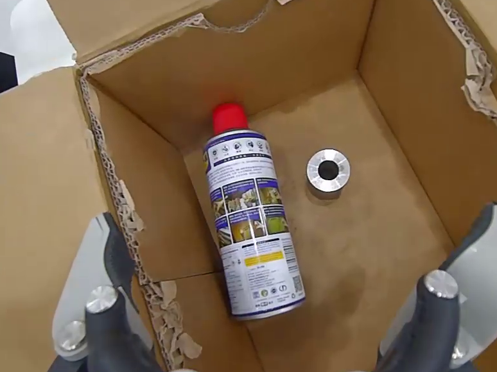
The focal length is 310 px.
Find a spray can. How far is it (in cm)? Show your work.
Location: (253, 216)
Edge pixels: (228, 103), (270, 316)
Apparent span = √((270 − 228)² + (316 − 103)²) = 217 px
Physical span ≈ 19.4 cm
Distance from the camera = focal length × physical span ÷ apparent span = 310 × 19.4 ÷ 217 = 27.7 cm
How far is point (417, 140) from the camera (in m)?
0.279
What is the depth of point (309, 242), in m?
0.307
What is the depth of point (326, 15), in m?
0.234
